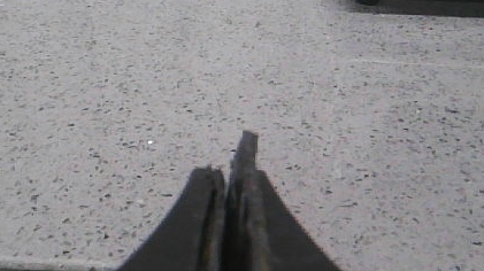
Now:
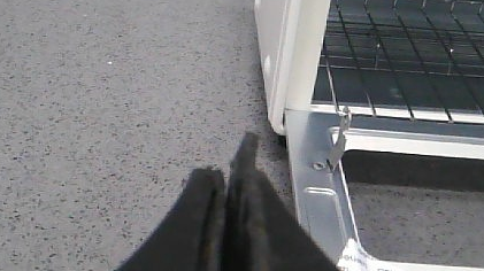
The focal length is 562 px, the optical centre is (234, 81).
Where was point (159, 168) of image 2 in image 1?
[233, 16]
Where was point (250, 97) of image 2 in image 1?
out of view
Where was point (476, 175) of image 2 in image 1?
out of view
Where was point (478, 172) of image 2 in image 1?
out of view
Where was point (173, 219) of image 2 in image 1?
on the gripper
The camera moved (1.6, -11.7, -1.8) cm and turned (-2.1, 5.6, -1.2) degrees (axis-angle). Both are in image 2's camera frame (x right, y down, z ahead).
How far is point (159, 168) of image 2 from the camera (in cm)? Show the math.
Same point in image 1: (233, 16)
Lens distortion: small
Corrected for the turn = (233, 16) rotated by (2.1, -5.6, 1.2) degrees = (179, -6)
Shift in y = -6 - 168 = -174 px
Pixels from centre = -6 - 81 = -87 px
Depth = (focal length × move down - pixels from centre × move ahead) / shift = (562 × (-11.7) - (-87) × (-1.8)) / (-174) = (-6575.4 - 156.6) / (-174) = -6732 / (-174) = 38.7 cm
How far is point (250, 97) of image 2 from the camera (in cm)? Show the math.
Same point in image 1: out of view, so can't triangulate
Estimated depth ≈ 47.5 cm
